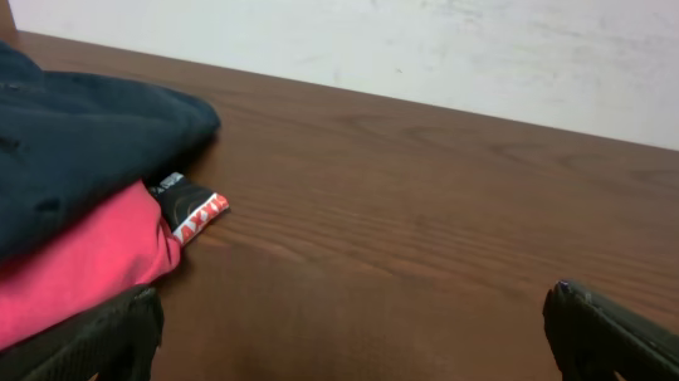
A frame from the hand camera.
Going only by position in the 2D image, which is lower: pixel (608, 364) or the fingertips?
pixel (608, 364)

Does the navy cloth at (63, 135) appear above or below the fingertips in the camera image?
above

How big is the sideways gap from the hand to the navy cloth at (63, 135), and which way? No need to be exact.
168 millimeters left

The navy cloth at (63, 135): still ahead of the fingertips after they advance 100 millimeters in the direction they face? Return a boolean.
true

